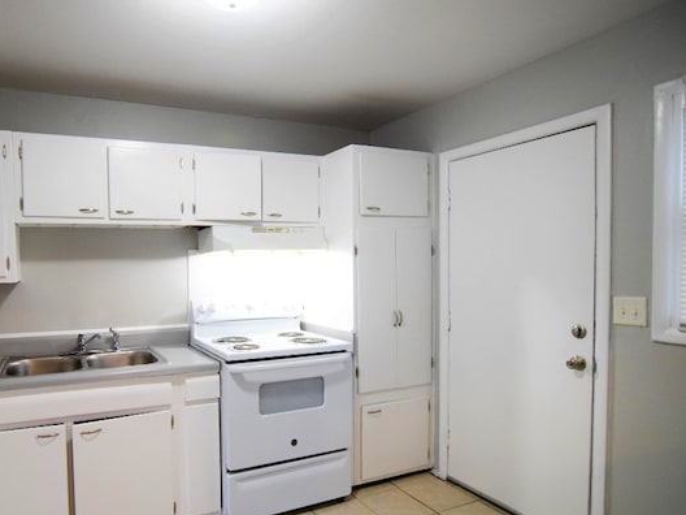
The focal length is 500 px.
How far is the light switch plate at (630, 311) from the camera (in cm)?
217.6
